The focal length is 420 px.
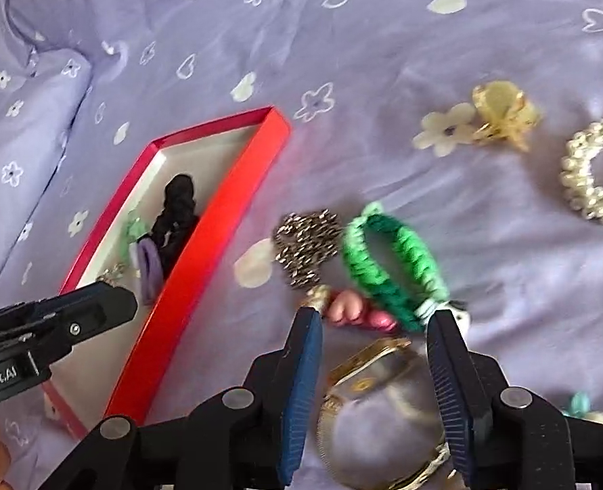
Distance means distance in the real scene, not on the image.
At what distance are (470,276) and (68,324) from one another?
0.188 metres

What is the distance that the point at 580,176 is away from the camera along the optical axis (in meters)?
0.159

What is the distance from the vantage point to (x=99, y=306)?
0.633ft

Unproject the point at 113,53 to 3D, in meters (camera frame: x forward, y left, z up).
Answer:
(0.675, 0.371, 0.348)

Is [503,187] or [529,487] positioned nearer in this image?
[529,487]

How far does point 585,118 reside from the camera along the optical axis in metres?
0.177

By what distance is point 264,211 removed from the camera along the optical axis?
29.8 centimetres

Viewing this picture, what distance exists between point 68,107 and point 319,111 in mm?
648

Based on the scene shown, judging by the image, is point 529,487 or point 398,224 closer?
point 529,487

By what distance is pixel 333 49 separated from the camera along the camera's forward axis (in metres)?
0.364

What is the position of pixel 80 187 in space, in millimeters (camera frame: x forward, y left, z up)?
(580, 347, 80)

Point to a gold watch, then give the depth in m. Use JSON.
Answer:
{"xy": [378, 424], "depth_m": 0.160}

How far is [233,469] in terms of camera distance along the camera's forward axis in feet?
0.218

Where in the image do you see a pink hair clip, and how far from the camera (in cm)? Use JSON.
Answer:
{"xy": [359, 313], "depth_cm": 19.0}

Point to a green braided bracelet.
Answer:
(393,269)

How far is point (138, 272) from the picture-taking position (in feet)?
1.035

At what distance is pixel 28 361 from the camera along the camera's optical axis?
0.137 meters

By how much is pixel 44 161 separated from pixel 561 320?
0.834 meters

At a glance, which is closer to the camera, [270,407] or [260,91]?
[270,407]

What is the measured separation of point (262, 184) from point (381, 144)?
0.336 ft
